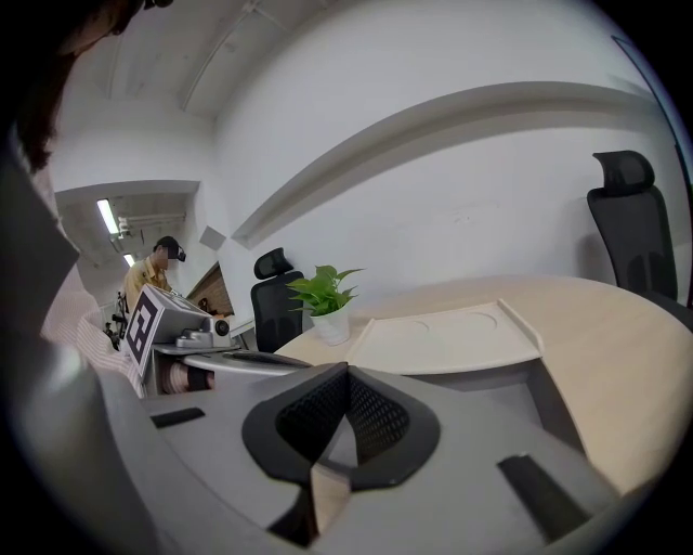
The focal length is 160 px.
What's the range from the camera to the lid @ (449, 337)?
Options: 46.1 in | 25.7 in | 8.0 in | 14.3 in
8.0 in
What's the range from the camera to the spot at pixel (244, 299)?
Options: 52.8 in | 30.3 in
52.8 in
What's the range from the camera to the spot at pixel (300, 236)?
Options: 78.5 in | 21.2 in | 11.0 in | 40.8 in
40.8 in
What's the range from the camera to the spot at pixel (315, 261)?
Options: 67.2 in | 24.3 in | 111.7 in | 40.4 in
40.4 in
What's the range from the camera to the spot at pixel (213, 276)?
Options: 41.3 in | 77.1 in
77.1 in
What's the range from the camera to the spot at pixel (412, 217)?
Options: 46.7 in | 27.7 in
27.7 in
